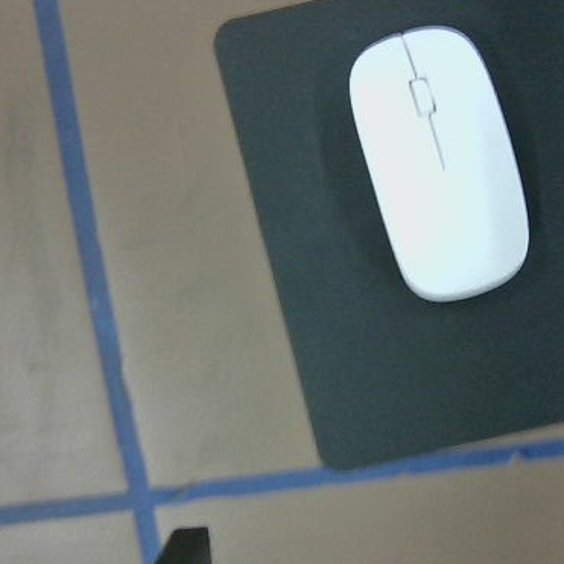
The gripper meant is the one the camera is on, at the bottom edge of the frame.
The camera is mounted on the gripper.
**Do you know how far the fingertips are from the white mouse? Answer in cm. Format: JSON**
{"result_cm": 17.7}

